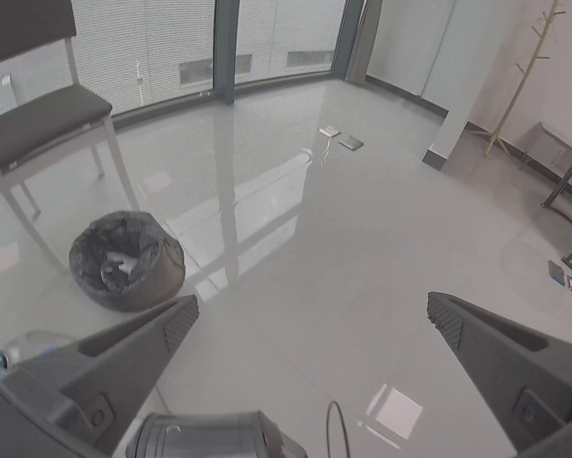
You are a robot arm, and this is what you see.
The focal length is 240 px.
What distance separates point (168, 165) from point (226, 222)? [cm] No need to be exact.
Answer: Roughly 46 centimetres in a straight line.
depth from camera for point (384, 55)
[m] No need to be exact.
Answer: Estimated at 2.05 metres.
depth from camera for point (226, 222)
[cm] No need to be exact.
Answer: Roughly 90 centimetres.
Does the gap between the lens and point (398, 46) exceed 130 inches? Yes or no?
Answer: No.
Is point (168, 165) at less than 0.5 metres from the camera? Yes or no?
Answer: No.
